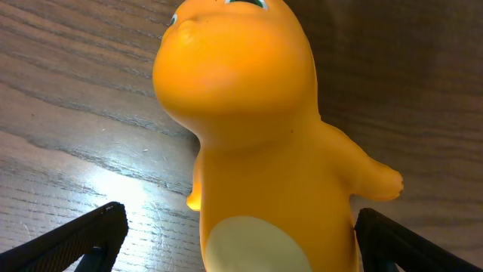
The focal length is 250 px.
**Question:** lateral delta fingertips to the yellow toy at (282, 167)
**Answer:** About 16 mm to the right.

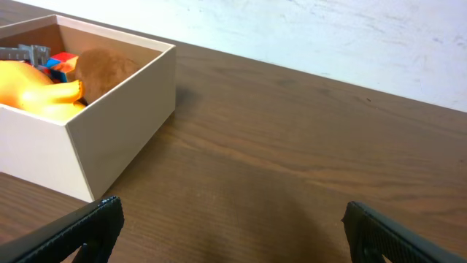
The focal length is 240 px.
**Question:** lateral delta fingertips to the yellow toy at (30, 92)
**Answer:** About 189 mm to the left.

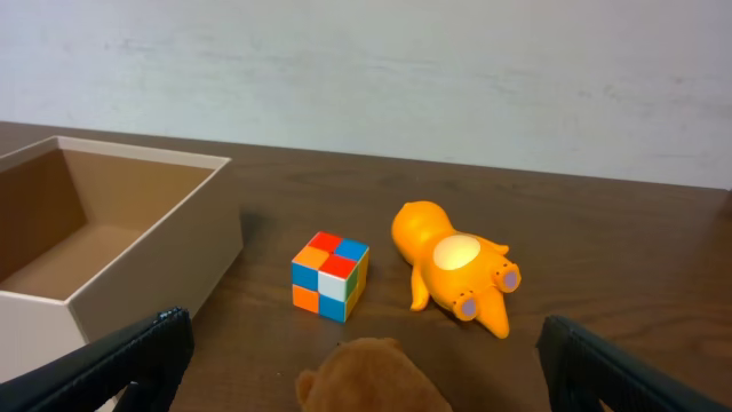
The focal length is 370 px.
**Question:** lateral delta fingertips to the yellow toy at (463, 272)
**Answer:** About 77 mm to the right.

